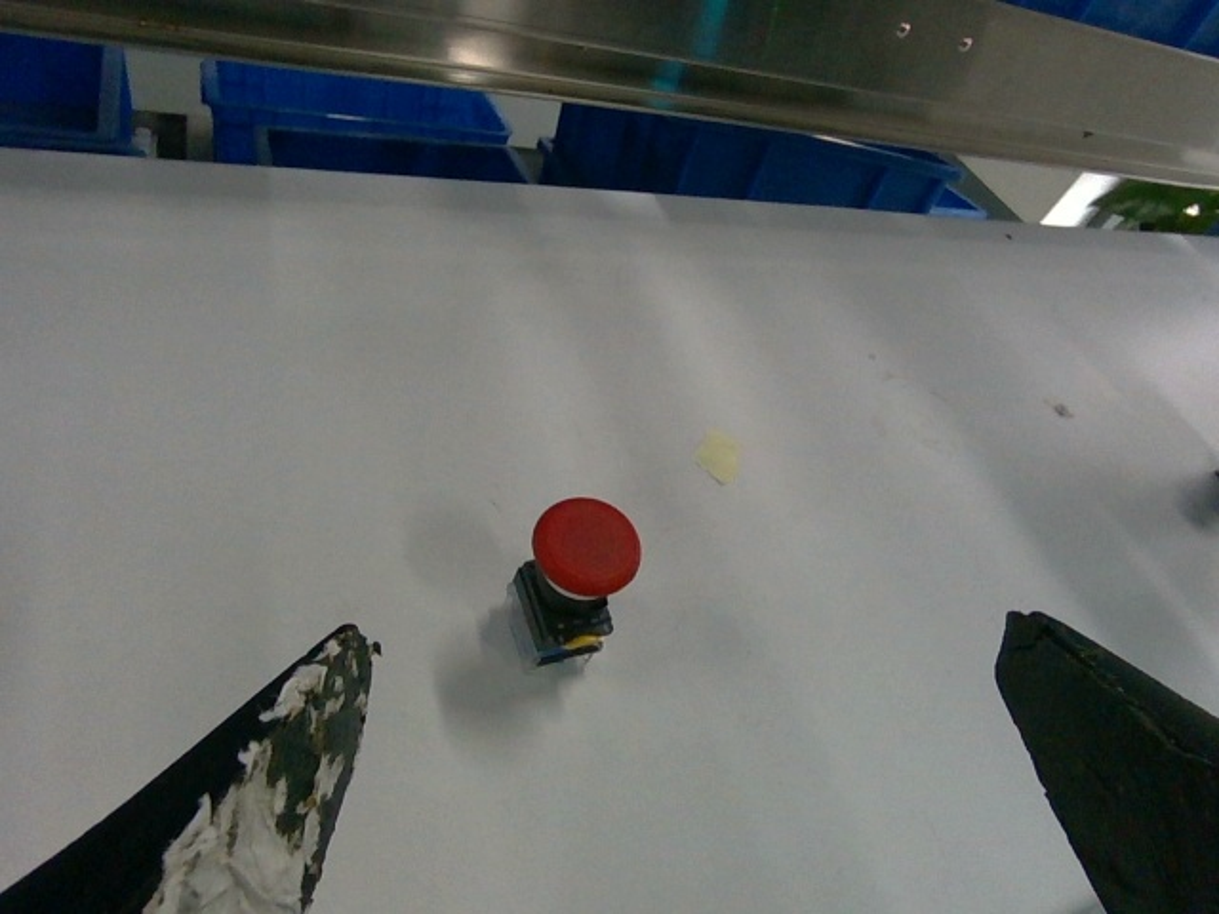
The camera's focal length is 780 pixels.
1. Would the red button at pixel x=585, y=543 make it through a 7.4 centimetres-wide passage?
yes
